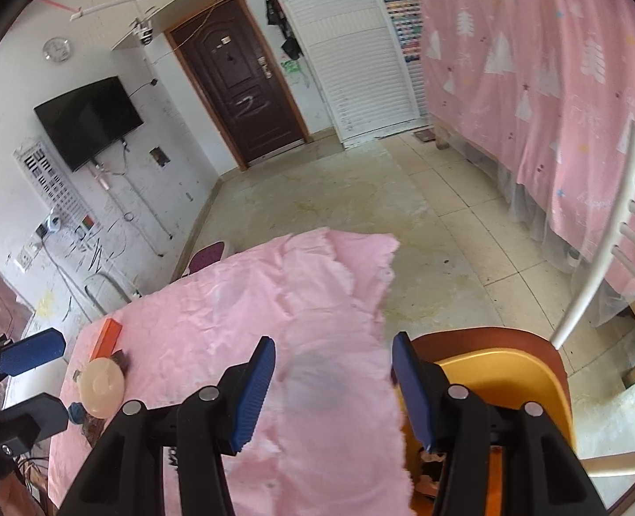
How much further from the camera does the point at x=257, y=205 appear to be than the point at x=477, y=346?
180.0 cm
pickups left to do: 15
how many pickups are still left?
There are 15 pickups left.
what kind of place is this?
It's a lived-in room indoors with a tiled floor and white walls.
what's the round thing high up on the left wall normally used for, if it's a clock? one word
timekeeping
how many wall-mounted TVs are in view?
just one
